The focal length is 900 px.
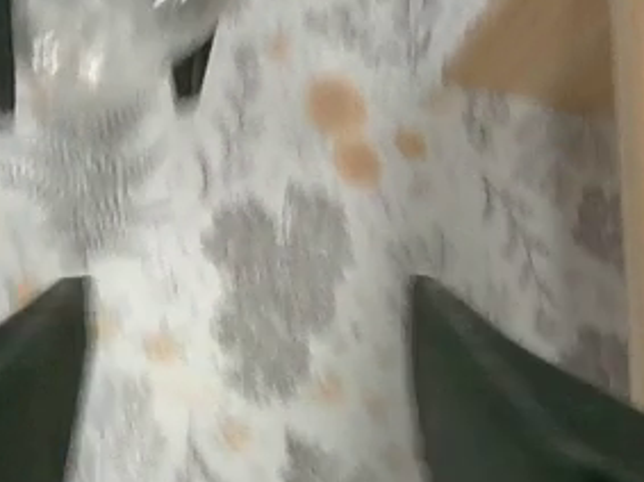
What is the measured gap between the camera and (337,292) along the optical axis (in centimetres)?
52.4

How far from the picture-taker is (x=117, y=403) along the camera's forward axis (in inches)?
18.56

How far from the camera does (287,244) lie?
525mm

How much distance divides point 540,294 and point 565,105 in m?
0.134

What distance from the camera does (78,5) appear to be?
0.247m

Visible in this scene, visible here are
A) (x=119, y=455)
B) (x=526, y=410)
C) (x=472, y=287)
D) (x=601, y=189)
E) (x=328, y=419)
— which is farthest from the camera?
(x=601, y=189)

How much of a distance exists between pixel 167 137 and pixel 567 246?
25.8 centimetres

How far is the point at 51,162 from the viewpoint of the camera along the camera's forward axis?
0.502 meters

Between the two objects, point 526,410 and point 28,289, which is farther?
point 28,289

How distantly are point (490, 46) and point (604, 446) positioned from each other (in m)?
0.487

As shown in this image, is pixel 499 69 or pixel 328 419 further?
pixel 499 69

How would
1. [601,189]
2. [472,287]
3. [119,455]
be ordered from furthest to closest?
[601,189] > [472,287] > [119,455]

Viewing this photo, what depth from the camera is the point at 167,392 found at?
1.576 ft

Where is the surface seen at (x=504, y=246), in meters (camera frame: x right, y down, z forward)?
(0.111, 0.003, 0.562)

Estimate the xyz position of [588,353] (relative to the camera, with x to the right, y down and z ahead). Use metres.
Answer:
(0.159, 0.067, 0.554)

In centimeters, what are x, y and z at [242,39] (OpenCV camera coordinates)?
(-5.1, -12.8, 56.0)

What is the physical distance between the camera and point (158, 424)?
1.555ft

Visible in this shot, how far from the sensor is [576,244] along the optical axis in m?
0.577

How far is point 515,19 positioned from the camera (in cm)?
51.4

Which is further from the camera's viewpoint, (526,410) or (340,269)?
(340,269)

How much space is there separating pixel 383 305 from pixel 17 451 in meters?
0.432

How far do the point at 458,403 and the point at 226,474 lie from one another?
38.3 cm

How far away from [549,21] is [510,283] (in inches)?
6.18
